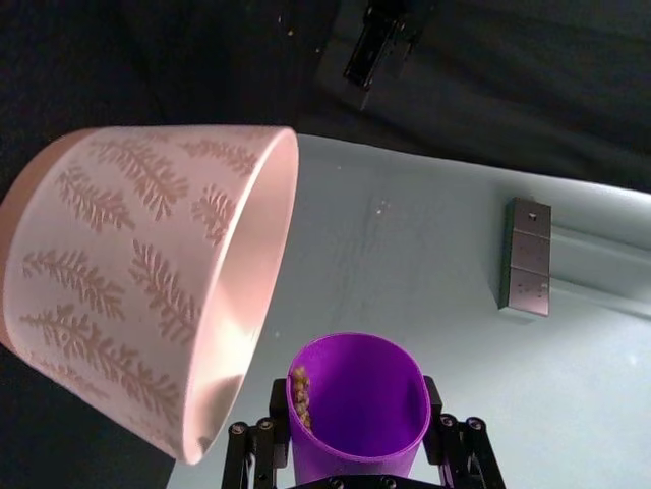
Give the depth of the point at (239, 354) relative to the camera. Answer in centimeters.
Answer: 20.8
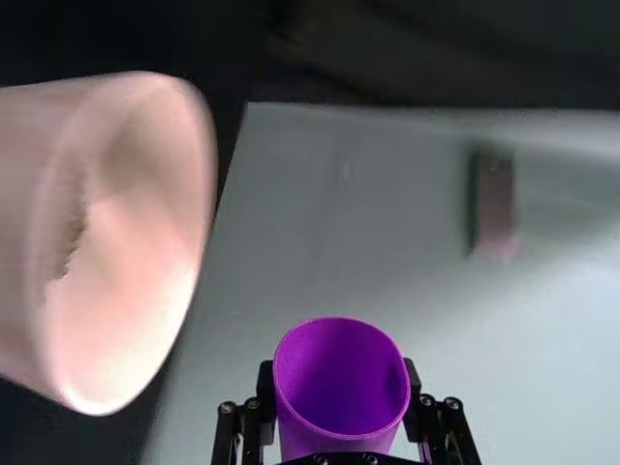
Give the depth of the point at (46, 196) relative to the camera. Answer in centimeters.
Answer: 9.3
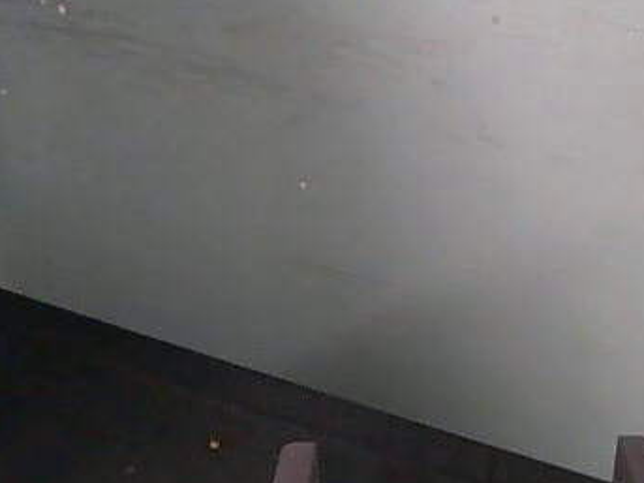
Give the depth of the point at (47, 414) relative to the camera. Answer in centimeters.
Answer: 47.5
